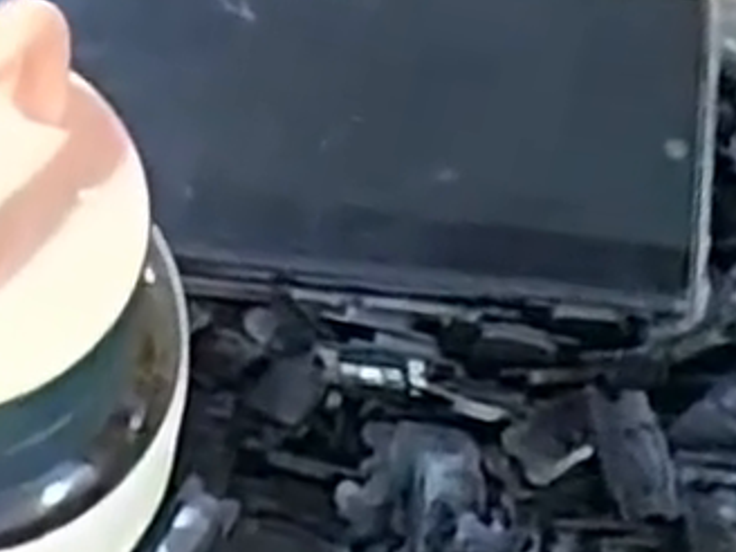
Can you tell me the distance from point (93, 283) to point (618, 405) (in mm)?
117

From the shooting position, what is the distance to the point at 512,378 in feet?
1.03

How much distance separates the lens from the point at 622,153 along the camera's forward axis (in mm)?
336

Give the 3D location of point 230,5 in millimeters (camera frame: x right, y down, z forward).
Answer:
(-29, -57, 346)

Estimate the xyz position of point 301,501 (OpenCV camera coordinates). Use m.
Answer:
(-0.012, 0.042, 0.300)

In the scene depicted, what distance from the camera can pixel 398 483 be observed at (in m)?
0.30

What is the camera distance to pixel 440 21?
0.35 metres

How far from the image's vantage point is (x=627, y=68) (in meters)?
0.34

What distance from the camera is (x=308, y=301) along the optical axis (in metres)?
0.32

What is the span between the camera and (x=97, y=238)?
222 millimetres

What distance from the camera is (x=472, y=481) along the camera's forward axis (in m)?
0.30

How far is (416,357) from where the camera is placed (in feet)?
1.04

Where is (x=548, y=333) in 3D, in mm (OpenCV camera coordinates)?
(35, 11, 319)
